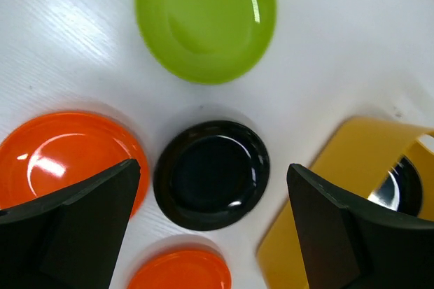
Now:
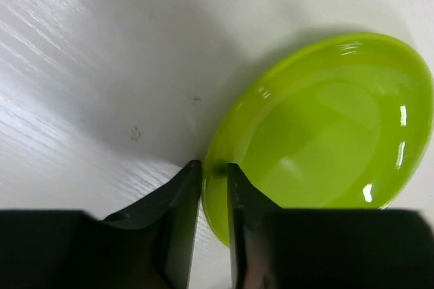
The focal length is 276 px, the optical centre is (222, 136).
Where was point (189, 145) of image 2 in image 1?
out of view
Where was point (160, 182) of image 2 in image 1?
[121, 23]
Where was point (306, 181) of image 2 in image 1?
[211, 30]
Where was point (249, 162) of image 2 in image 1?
[169, 11]
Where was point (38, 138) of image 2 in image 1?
out of view
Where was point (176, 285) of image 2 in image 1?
on the gripper
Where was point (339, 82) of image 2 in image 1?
out of view
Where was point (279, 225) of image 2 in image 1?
on the gripper
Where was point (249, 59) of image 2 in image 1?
out of view
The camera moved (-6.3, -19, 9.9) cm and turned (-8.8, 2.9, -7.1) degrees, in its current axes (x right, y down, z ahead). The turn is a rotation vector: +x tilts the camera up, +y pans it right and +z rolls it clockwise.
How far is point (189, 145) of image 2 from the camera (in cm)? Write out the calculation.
Same point in image 1: out of view, so can't triangulate
Depth: about 14.2 cm
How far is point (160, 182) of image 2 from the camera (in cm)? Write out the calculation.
Same point in image 1: (121, 23)
Lens distortion: small
Corrected for the turn = (121, 23) rotated by (8.8, -2.9, 7.1) degrees = (115, -47)
Parallax in y = -47 - 182 = -229 px
Pixels from centre = -47 - 136 = -183 px
Depth = (focal length * move down - pixels from centre * move ahead) / parallax = (276 * (-19) - (-183) * 9.9) / (-229) = (-5244 - (-1811.7)) / (-229) = -3432.3 / (-229) = 15.0 cm
